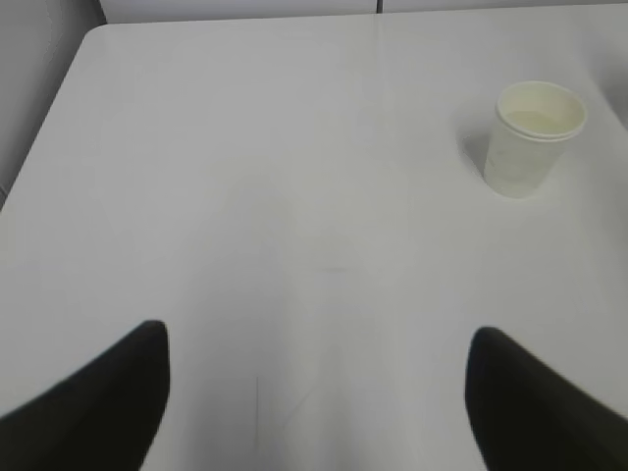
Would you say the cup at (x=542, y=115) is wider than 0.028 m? Yes
